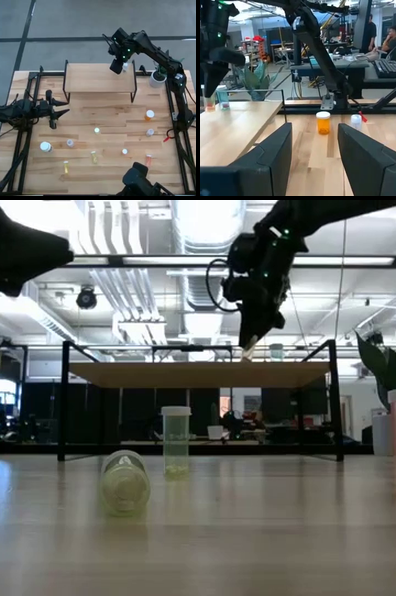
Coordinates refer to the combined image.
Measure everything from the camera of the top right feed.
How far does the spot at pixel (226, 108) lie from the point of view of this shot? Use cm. 46.4 cm.
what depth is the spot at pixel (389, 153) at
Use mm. 66 mm.
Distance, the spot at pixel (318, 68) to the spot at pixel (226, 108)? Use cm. 65.5 cm.
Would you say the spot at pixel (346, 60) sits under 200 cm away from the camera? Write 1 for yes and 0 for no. 1
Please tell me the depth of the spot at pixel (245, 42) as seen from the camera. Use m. 4.048 m.
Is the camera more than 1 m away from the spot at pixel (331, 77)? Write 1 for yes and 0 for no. 0
